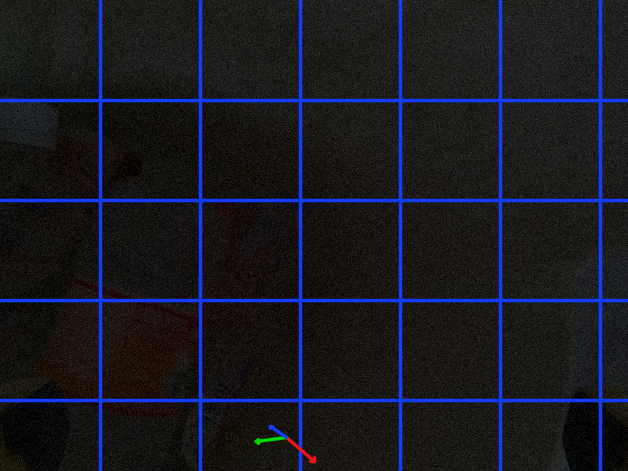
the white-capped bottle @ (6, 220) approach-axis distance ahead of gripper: 13.8cm
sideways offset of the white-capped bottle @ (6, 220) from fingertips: Left: 14.3cm
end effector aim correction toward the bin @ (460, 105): Right: 5.2cm, then up: 3.1cm
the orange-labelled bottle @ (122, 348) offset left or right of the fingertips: Left: 7.7cm
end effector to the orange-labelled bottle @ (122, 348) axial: 8.8cm
